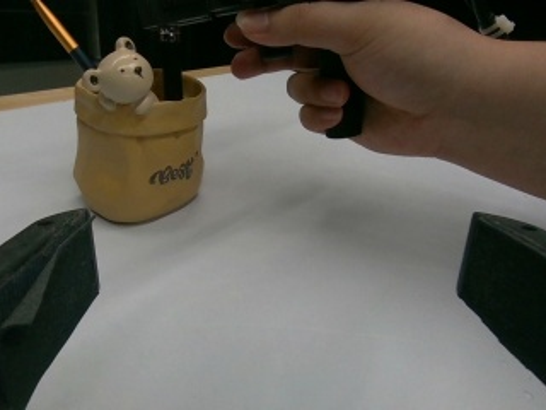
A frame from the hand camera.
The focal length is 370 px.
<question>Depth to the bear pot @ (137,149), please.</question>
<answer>Looks like 0.201 metres.</answer>
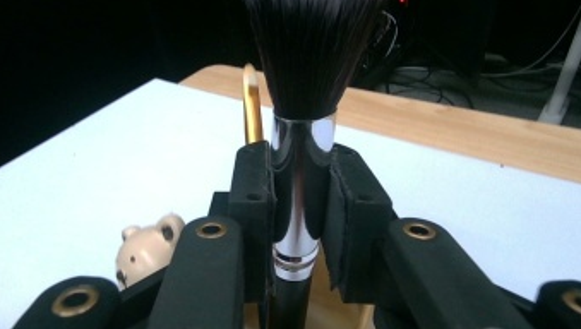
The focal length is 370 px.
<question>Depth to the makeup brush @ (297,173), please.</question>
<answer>Looks like 0.088 metres.</answer>
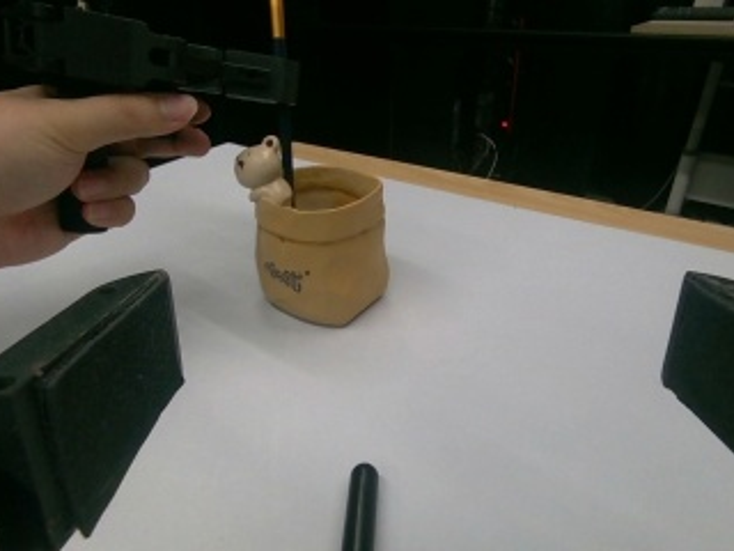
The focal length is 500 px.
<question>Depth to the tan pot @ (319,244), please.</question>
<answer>Looks like 0.273 metres.</answer>
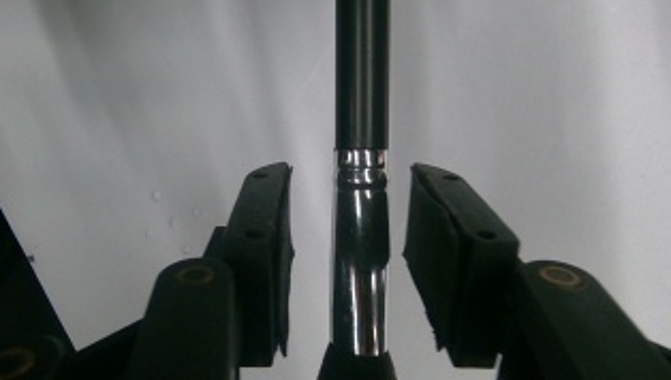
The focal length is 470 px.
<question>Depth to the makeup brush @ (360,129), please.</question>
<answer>Looks like 0.089 metres.</answer>
